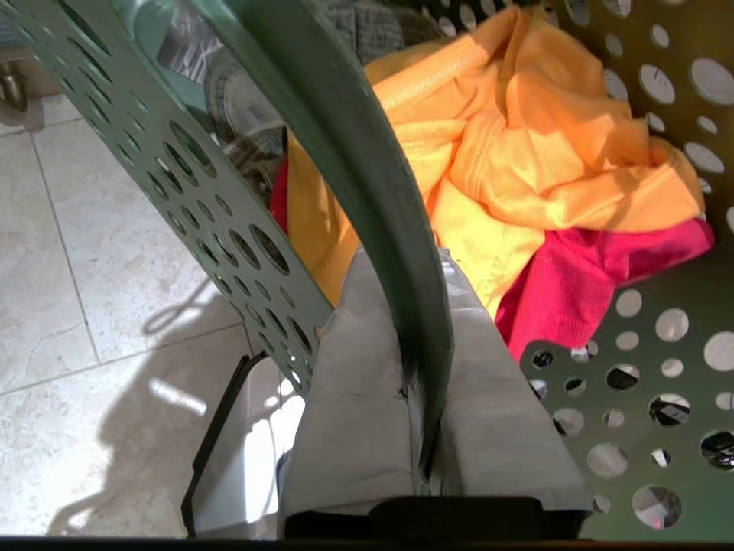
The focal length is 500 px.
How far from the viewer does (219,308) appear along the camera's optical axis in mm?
747

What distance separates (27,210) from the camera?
698 millimetres

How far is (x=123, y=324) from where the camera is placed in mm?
717

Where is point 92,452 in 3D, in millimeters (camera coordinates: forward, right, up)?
(703, -396, -255)

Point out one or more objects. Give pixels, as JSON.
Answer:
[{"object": "red cloth", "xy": [581, 282]}, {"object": "orange cloth", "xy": [544, 154]}, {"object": "grey checked fabric", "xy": [375, 27]}]

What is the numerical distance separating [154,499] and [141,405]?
0.142 m

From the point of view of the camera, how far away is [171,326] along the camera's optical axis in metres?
0.731

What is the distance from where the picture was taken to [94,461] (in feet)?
2.309

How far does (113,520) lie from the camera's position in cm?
71.6

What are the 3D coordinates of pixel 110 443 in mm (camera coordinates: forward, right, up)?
(713, -374, -244)

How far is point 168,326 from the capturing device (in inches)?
28.74

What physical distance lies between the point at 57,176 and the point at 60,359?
26.2 cm

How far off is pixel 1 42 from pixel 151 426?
522 millimetres

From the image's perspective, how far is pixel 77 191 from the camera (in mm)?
713

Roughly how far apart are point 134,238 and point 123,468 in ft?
1.113
